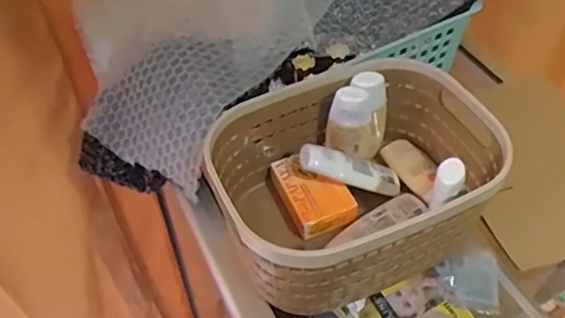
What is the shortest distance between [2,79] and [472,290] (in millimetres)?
551

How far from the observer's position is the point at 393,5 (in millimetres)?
588

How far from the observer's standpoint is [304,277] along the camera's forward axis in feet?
1.252

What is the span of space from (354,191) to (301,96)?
0.093m

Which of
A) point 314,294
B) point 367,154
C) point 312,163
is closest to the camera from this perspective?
point 314,294

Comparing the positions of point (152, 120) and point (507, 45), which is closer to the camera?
point (152, 120)

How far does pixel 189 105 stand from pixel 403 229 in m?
0.205

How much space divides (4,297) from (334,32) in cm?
47.1

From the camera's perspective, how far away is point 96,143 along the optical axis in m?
0.520

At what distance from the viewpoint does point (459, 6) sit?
1.826ft

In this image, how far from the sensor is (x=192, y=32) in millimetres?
501

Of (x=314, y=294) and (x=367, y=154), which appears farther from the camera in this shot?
(x=367, y=154)

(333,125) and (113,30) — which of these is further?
(113,30)

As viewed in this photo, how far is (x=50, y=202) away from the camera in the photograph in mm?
616

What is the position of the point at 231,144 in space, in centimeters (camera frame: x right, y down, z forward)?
(-4.3, -1.2, 46.1)

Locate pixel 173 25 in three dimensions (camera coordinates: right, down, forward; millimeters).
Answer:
(-99, -121, 508)

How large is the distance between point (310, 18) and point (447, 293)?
1.036 ft

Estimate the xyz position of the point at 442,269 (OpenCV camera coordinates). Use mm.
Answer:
(189, 131, 658)

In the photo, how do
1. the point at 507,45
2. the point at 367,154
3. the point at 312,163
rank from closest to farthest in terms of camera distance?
the point at 312,163 < the point at 367,154 < the point at 507,45

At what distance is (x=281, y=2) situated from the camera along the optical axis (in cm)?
52.4

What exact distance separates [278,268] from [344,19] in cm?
30.6

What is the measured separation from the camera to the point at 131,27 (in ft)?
1.734

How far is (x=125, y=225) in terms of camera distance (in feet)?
2.533
